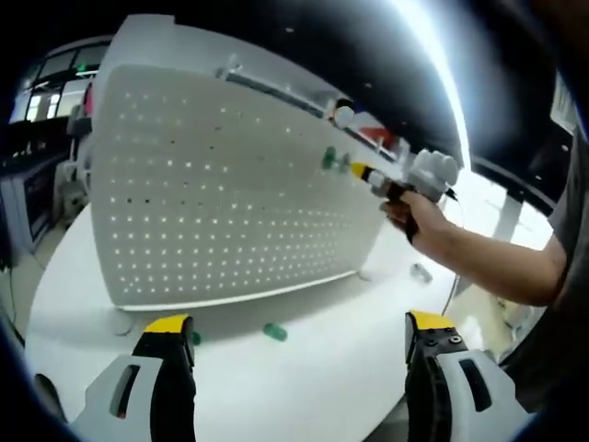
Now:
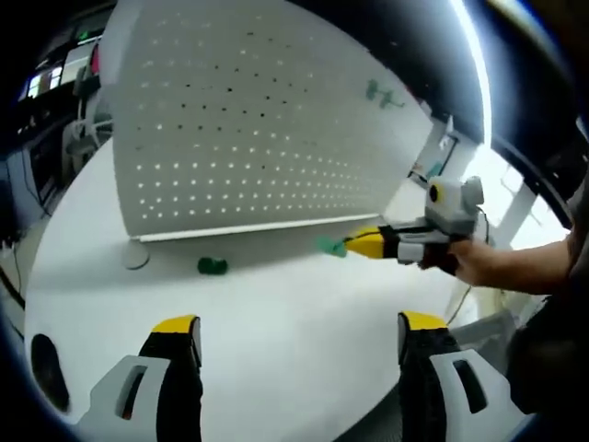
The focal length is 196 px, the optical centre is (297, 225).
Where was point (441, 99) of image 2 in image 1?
[418, 134]
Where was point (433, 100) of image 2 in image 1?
[410, 136]
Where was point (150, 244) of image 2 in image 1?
[134, 314]
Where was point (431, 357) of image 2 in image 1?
on the gripper
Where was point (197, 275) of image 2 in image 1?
hidden
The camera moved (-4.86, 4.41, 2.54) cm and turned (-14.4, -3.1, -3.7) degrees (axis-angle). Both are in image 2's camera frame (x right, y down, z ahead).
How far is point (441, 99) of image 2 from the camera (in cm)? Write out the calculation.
Match in image 1: (418, 134)
Lens distortion: too large to triangulate
Estimated depth ≈ 273.0 cm
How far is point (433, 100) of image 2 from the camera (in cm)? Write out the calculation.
Match in image 1: (410, 136)
Lens distortion: too large to triangulate
Estimated depth ≈ 296.1 cm
